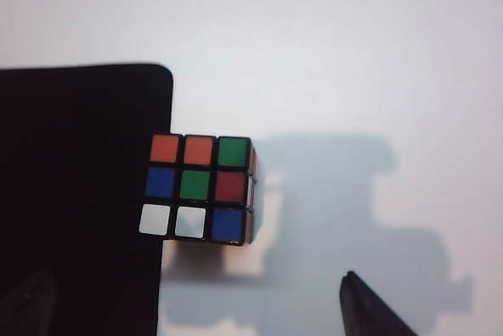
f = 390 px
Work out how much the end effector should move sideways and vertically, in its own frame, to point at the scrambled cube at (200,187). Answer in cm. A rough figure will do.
left: 1cm, down: 5cm
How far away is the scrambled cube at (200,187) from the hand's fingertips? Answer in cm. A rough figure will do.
approx. 11cm
